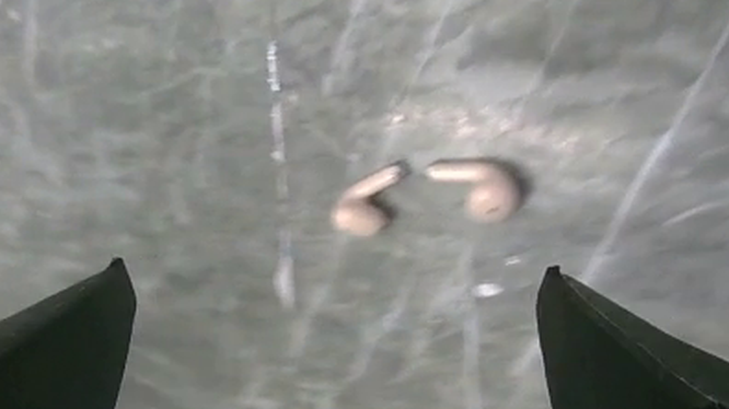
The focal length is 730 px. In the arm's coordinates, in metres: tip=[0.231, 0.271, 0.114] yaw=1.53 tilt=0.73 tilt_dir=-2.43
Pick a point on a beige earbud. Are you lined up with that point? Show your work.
Beige earbud: pixel (496, 199)
Where the gripper would land if lowered vertically: (512, 159)
Error right in the picture ≈ -0.004 m
Error up in the picture ≈ -0.014 m
Picture right, in the arm's axes = (cos(yaw), sin(yaw)) = (cos(1.53), sin(1.53)) = (0.041, 0.999)
Picture up, in the arm's axes = (-sin(yaw), cos(yaw)) = (-0.999, 0.041)
Move = error right * picture right + error up * picture up = -0.004 * (0.041, 0.999) + (-0.014) * (-0.999, 0.041) = (0.014, -0.005) m
New position = tip + move = (0.231, 0.271) + (0.014, -0.005) = (0.245, 0.266) m
Length of the move = sqrt(0.014^2 + (-0.005)^2) = 0.015 m
Lined up (within 0.02 m)? 0.015 < 0.02, so yes
